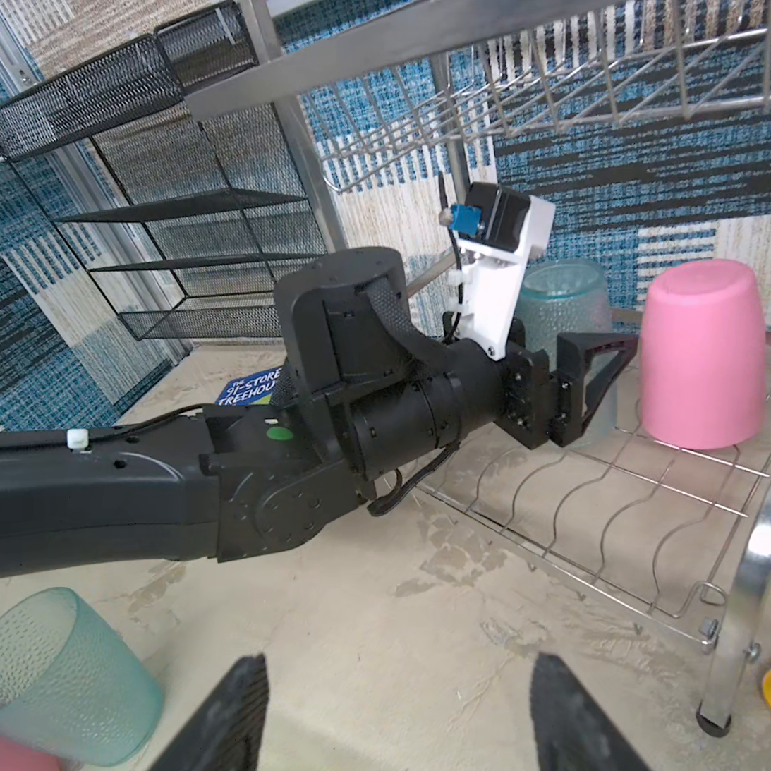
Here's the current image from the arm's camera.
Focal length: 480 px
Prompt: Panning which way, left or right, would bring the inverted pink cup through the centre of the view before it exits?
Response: right

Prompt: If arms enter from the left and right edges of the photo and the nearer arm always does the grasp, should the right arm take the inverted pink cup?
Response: yes

